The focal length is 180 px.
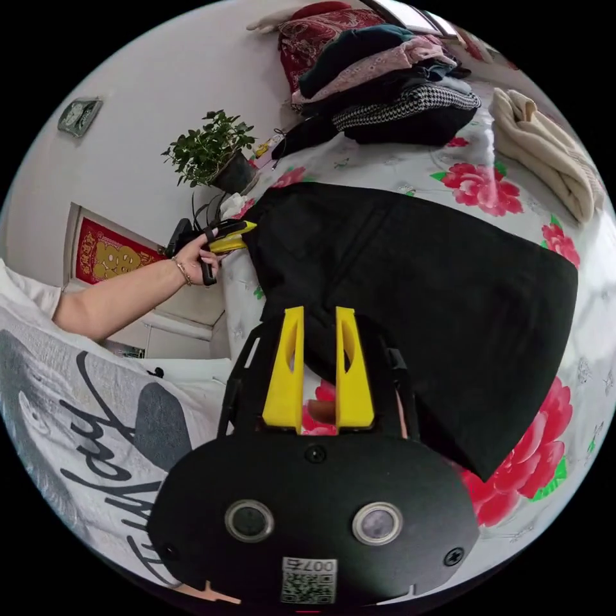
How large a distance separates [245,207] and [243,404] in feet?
2.377

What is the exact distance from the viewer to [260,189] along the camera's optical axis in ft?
1.903

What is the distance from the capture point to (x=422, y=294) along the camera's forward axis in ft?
0.583

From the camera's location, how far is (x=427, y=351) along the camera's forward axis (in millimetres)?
159

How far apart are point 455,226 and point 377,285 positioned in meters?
0.132

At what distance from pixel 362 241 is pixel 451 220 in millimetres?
129

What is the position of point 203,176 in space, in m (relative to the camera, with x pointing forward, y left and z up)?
(0.504, 0.413, 0.525)

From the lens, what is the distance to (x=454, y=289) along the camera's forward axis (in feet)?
0.514

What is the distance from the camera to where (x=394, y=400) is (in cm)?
6.2

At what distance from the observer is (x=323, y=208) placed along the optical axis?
0.290 m

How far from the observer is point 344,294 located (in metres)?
0.232

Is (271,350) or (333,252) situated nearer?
(271,350)

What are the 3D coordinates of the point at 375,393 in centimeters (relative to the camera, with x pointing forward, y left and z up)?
(6.5, -2.6, -3.3)

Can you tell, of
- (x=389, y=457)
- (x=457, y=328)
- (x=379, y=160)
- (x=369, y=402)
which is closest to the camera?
(x=389, y=457)

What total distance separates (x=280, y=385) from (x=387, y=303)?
0.168 m

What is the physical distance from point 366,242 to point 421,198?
122 millimetres

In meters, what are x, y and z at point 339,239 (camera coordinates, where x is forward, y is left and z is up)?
(0.255, -0.044, 0.111)

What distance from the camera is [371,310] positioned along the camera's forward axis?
0.207m

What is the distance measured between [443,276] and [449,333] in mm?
64

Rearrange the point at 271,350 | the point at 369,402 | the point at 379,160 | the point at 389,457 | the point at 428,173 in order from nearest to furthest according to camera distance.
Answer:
the point at 389,457 < the point at 369,402 < the point at 271,350 < the point at 428,173 < the point at 379,160

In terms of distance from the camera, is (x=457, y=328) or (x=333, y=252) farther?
(x=333, y=252)

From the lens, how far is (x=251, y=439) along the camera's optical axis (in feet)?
0.153

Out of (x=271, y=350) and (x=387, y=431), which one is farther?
(x=271, y=350)
